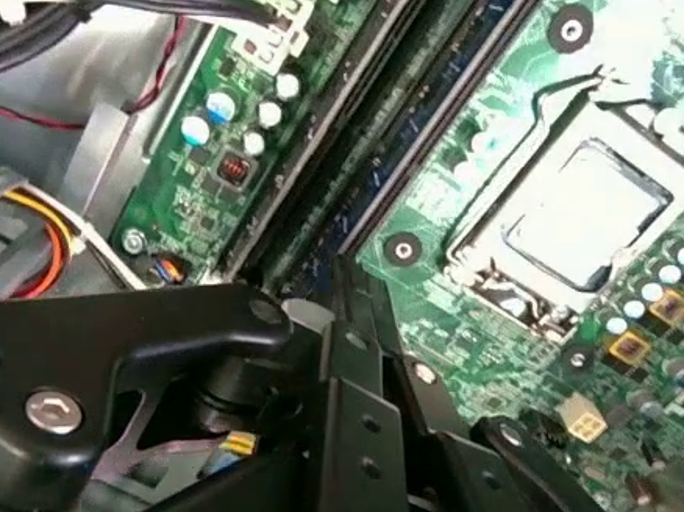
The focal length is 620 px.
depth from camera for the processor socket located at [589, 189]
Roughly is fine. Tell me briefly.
Estimated at 18 cm.

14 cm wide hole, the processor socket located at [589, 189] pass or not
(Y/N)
Y

